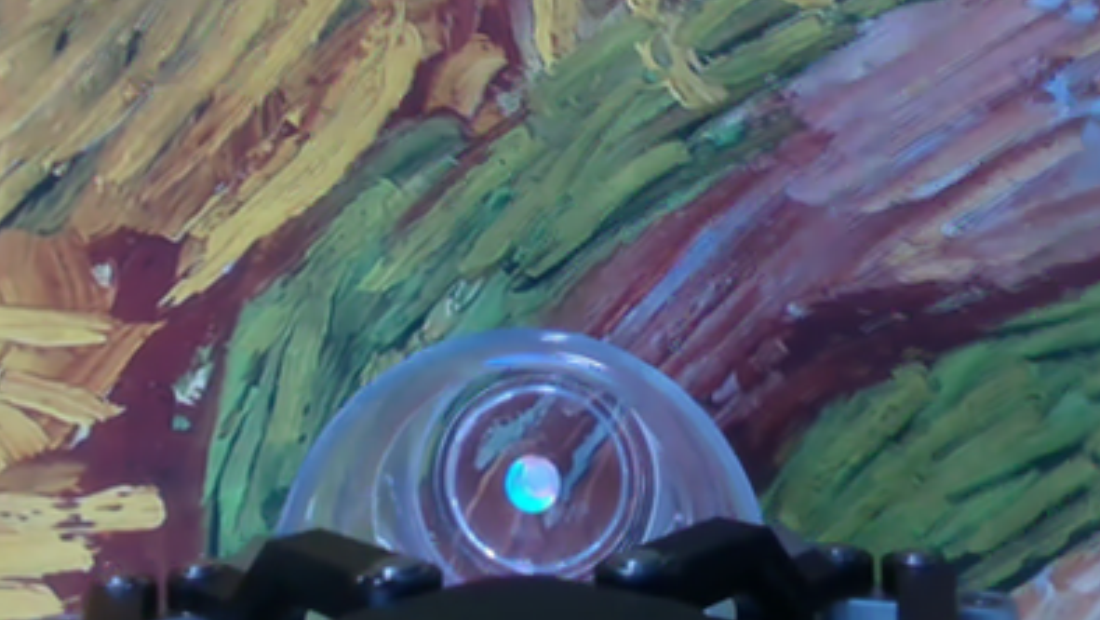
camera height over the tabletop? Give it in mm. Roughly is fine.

around 355 millimeters

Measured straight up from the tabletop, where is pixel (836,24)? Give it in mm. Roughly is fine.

around 0 millimeters

